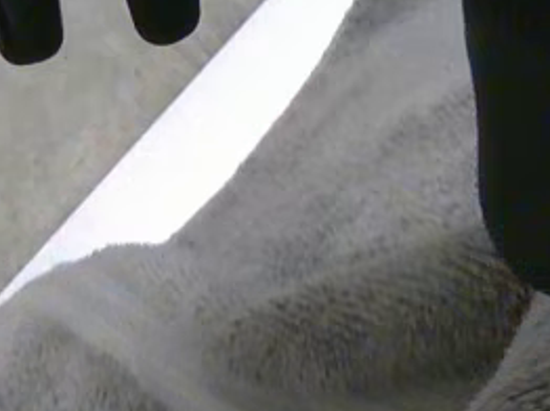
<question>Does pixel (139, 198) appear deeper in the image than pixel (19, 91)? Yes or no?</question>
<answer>No.</answer>
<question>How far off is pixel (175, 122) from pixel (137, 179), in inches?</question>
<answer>2.5in.</answer>
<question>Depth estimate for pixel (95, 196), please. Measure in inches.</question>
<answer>25.0in.</answer>
